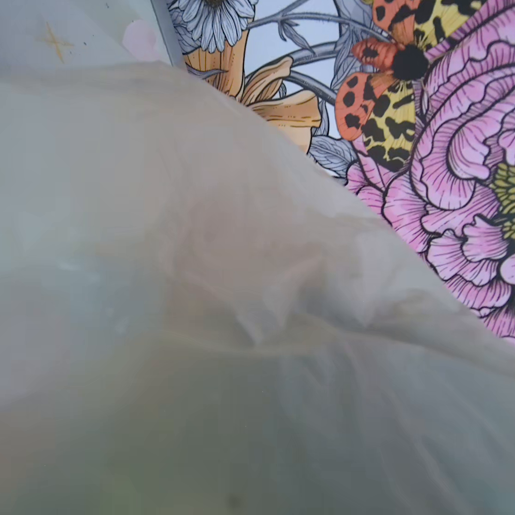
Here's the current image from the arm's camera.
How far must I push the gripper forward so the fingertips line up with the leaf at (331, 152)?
26.4 cm from the fingertips.
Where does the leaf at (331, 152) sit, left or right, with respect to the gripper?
Right, I think.
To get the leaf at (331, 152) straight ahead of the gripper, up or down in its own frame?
It's up in the gripper's frame.
